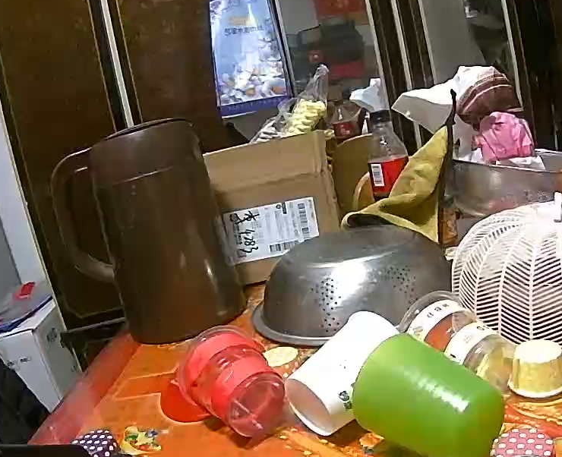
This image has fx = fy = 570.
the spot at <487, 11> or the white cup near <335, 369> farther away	spot at <487, 11>
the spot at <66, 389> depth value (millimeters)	1301
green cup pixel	<425, 400>
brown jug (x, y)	<160, 229>
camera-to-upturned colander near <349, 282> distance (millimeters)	573
